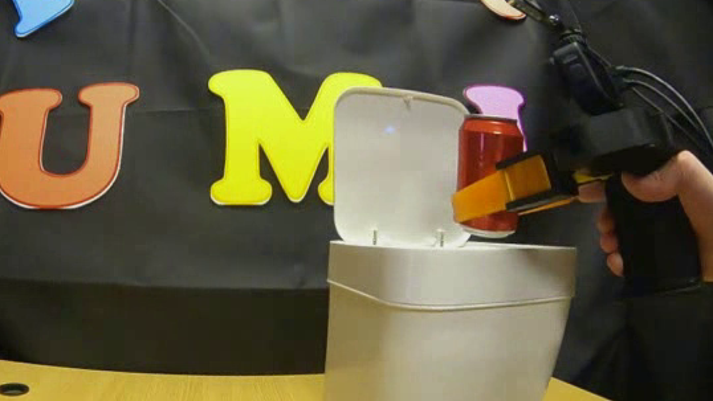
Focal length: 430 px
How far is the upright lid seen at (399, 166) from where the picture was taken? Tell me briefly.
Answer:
46.6 centimeters, roughly.
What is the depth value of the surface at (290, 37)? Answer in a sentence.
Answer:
That's 80.1 centimeters.
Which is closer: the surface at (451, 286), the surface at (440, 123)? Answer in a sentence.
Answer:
The surface at (451, 286) is closer.
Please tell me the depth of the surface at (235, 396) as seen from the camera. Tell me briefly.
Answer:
Roughly 54.0 centimeters from the viewpoint.
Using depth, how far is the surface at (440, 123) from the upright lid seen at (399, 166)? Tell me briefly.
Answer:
Looks like 7.8 centimeters.
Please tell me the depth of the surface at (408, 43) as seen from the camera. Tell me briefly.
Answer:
About 89.7 centimeters.
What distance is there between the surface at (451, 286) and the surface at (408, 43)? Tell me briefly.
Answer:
Close to 77.8 centimeters.
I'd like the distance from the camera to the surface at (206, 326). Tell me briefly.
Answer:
Depth: 63.0 centimeters.
